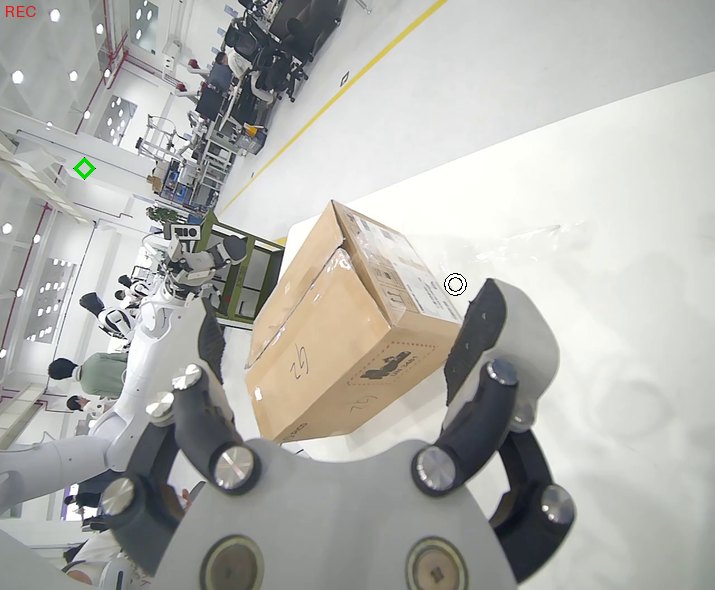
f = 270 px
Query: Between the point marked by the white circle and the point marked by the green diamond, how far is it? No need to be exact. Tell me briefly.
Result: 26 feet or so.
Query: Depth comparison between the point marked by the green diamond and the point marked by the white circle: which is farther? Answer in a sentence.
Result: That's the point marked by the green diamond.
